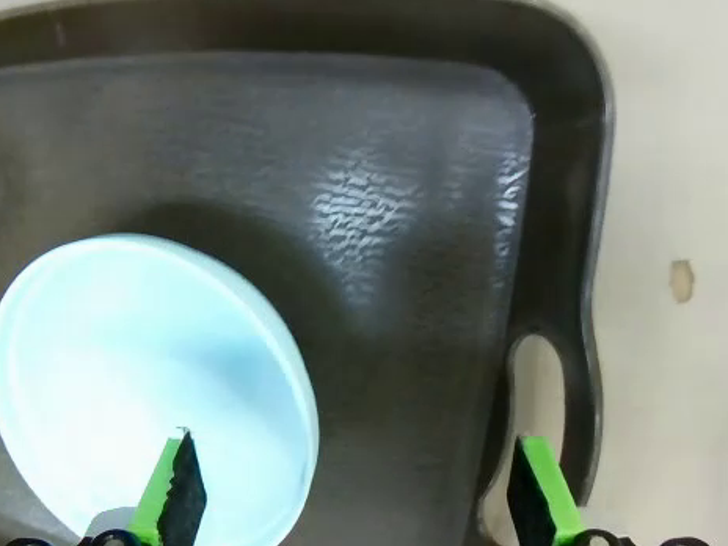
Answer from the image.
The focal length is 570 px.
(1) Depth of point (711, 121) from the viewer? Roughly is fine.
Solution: approximately 17 cm
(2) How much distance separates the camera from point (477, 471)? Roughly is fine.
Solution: approximately 21 cm
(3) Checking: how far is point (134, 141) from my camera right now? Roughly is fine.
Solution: approximately 19 cm
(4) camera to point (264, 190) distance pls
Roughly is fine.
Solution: approximately 19 cm
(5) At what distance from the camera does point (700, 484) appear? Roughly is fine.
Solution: approximately 20 cm
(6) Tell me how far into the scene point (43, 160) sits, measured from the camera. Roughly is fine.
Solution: approximately 20 cm
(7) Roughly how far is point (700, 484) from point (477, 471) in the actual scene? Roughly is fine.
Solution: approximately 10 cm
